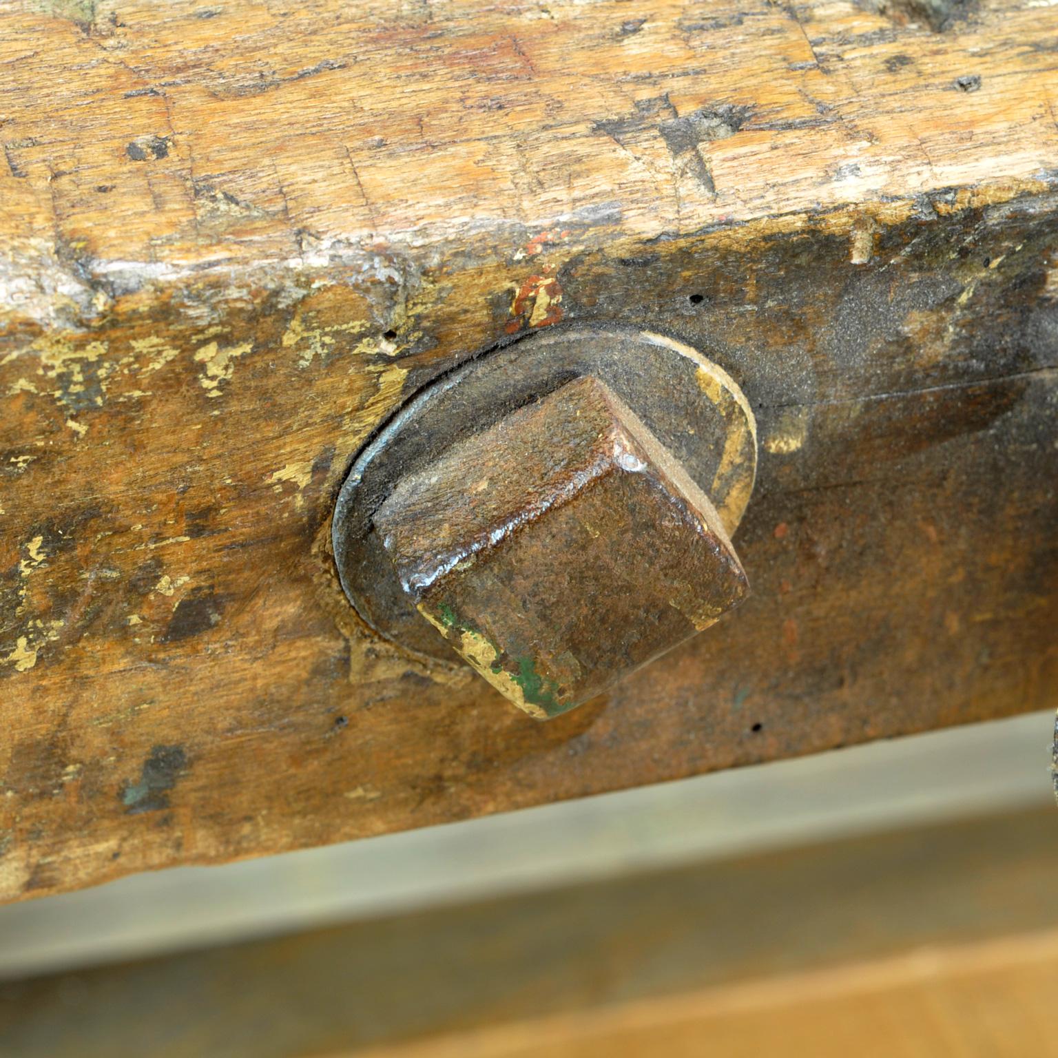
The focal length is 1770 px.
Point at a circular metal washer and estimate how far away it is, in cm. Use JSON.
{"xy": [509, 386], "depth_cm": 16.7}
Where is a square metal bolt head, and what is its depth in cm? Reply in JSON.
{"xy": [562, 549], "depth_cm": 15.9}
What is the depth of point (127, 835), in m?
0.19
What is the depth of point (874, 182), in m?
0.16
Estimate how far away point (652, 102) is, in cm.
16.7
